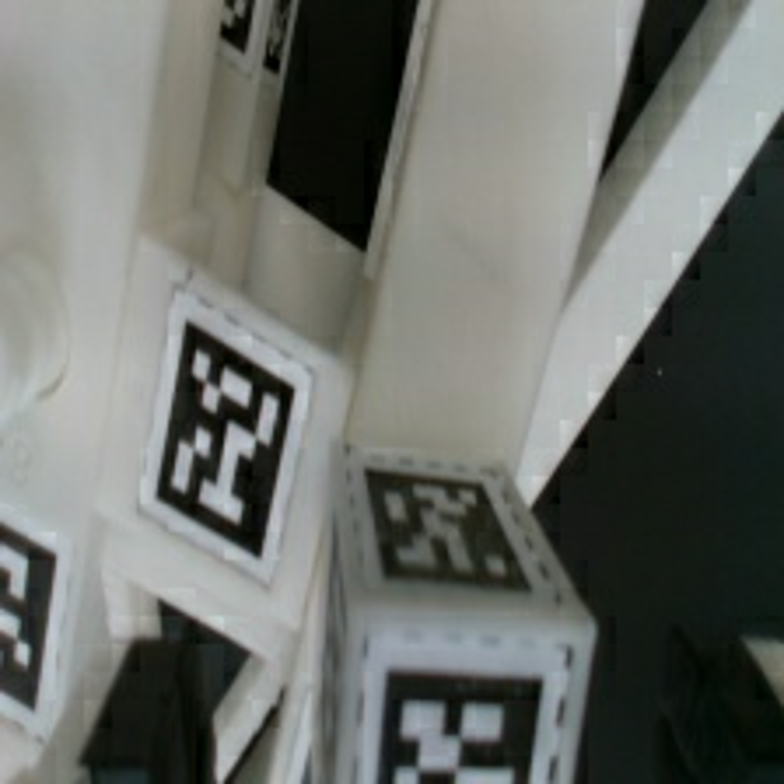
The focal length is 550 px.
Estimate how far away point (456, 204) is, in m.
0.09
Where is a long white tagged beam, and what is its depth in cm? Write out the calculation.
Position in the image: (512, 117)
Endpoints: (398, 199), (578, 240)
Size in the image = sqrt((578 - 398)^2 + (240 - 199)^2) = 185 px
Actual size: about 2.9 cm
Depth = focal length * actual size / size in the image = 550 * 2.9 / 185 = 8.6 cm
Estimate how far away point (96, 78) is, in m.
0.09
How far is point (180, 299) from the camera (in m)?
0.09
